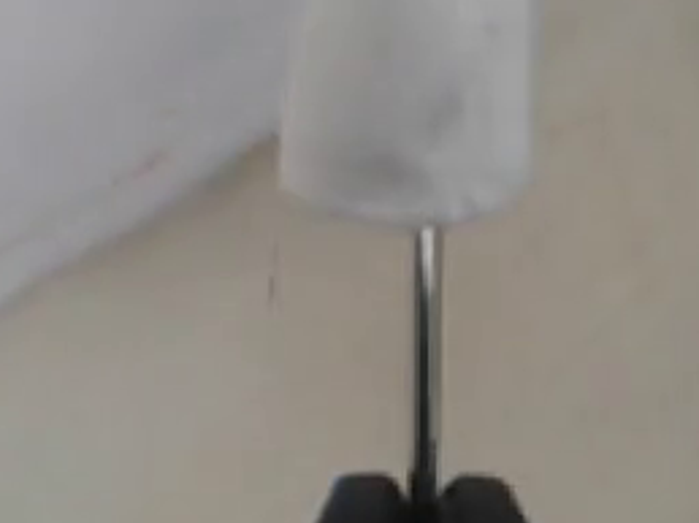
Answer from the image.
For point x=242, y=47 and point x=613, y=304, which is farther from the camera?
point x=613, y=304
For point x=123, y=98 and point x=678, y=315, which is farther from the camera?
point x=678, y=315
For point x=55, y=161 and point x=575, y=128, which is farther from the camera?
point x=575, y=128
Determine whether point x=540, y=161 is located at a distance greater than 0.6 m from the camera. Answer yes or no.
no
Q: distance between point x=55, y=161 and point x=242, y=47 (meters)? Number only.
0.048
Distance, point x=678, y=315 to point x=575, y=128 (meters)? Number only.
0.068
